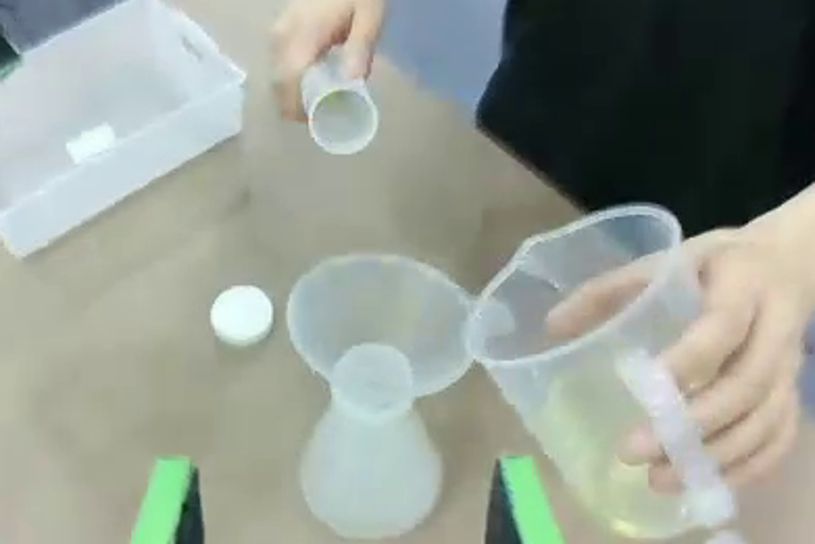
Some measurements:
The frosted conical flask @ 365,461 appears at a camera distance of 47.7 cm.
The estimated width of the white round cap @ 240,313 is 5.4 cm.
The Euclidean distance from the white round cap @ 240,313 to the frosted conical flask @ 365,461 measures 20.3 cm.
In this image, the depth of the white round cap @ 240,313 is roughly 63.1 cm.
